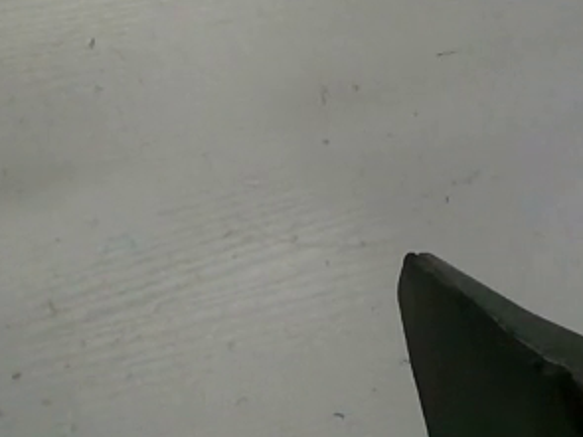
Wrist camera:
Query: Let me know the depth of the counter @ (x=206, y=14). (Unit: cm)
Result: Estimated at 30.8 centimeters.
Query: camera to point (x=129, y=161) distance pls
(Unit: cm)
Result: 30.4 centimeters.
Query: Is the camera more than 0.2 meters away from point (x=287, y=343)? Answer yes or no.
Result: yes
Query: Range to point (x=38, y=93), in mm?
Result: Roughly 288 millimeters from the viewpoint.
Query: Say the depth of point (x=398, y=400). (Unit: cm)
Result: 36.3 centimeters or so.
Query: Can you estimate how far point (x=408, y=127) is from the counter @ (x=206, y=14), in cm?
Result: Somewhere around 10.4 centimeters.
